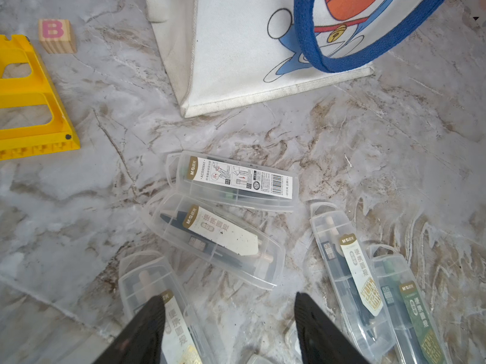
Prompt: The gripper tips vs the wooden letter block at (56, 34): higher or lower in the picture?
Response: The gripper tips are lower in the picture.

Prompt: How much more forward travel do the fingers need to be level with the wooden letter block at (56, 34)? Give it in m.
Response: Still 0.208 m.

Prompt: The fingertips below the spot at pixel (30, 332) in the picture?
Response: No.

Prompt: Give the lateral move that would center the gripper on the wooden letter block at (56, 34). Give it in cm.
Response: Should be 19.1 cm to the left.

